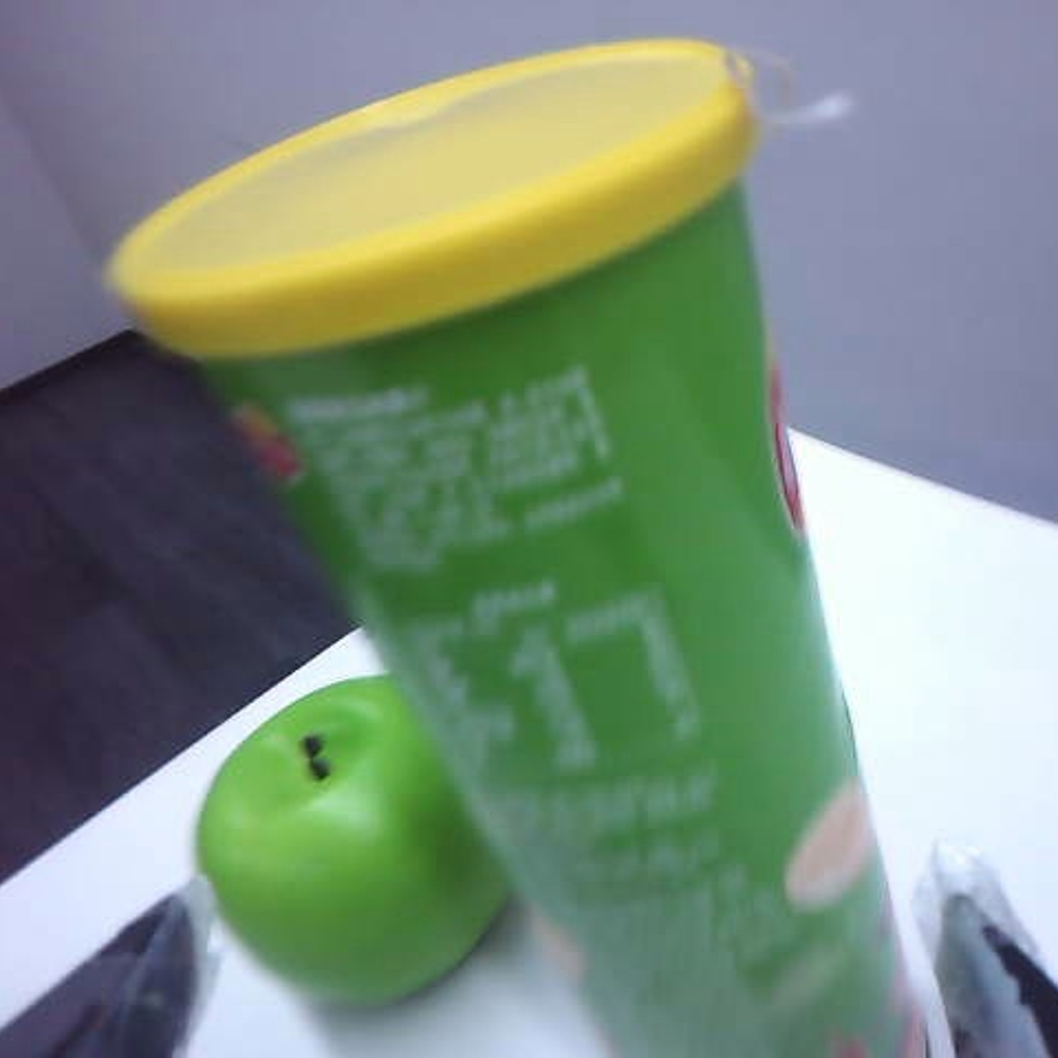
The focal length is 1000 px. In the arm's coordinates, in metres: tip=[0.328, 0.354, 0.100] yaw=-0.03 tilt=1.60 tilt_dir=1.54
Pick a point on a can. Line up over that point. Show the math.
Can: at (589, 598)
Where the gripper would land: below the image
Error right in the image ≈ 0.006 m
Error up in the image ≈ 0.029 m
Image right, in the arm's axes = (cos(yaw), sin(yaw)) = (cos(-0.03), sin(-0.03)) = (1.000, -0.030)
Image up, in the arm's axes = (-sin(yaw), cos(yaw)) = (0.030, 1.000)
Move = error right × image right + error up × image up = 0.006 × (1.000, -0.030) + 0.029 × (0.030, 1.000) = (0.007, 0.029) m
Target = tip + move = (0.328, 0.354) + (0.007, 0.029) = (0.335, 0.383) m
Length of the move = √(0.007² + 0.029²) = 0.030 m
Lined up before the move (within 0.02 m)? 0.030 ≥ 0.02, so no
